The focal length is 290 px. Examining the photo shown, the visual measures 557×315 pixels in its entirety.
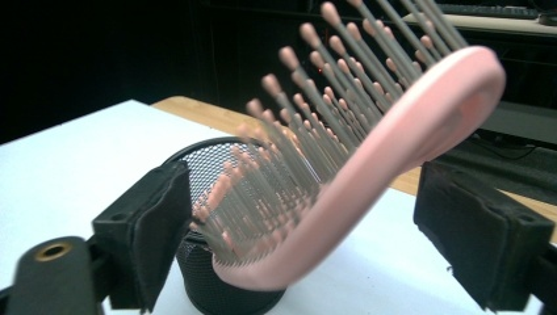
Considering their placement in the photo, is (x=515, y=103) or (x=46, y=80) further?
(x=515, y=103)

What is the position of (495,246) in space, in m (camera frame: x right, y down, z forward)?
(0.052, 0.021, 0.068)

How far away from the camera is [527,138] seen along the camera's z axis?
1.284 m

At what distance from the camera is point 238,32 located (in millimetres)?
1280

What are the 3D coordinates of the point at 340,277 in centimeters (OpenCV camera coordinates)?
(5.0, 9.6, 22.7)

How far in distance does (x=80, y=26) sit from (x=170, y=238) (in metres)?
1.255

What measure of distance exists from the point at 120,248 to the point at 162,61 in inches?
55.73

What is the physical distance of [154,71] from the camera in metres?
1.292

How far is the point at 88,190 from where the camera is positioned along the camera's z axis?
1.018 ft

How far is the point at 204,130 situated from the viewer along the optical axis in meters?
0.432

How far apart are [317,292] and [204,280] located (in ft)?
0.286

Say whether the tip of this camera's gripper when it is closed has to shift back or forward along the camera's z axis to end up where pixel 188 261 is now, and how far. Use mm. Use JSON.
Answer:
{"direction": "forward", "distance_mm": 64}

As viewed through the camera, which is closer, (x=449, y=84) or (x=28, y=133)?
(x=449, y=84)

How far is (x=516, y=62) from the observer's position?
1235 millimetres

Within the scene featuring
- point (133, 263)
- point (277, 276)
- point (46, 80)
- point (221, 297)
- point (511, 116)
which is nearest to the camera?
point (133, 263)

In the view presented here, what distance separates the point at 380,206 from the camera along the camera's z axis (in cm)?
29.7

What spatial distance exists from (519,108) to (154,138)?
4.950 ft

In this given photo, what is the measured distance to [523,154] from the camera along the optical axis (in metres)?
1.530

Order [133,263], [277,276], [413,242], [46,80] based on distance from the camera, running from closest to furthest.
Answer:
[133,263]
[277,276]
[413,242]
[46,80]

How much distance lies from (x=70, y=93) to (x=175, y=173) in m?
1.243

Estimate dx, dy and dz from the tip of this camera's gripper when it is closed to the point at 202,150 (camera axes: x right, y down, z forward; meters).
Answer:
(-0.062, -0.012, 0.092)

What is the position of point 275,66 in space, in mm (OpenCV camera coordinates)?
(-13, -436, 1365)

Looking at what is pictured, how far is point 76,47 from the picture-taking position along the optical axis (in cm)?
102.7

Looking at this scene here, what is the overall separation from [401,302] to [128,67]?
131.7 cm

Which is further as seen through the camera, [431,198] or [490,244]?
[431,198]

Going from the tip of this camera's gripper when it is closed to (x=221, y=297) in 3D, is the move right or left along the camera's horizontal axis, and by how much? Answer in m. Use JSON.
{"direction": "left", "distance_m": 0.047}

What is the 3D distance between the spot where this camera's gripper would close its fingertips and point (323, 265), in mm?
152
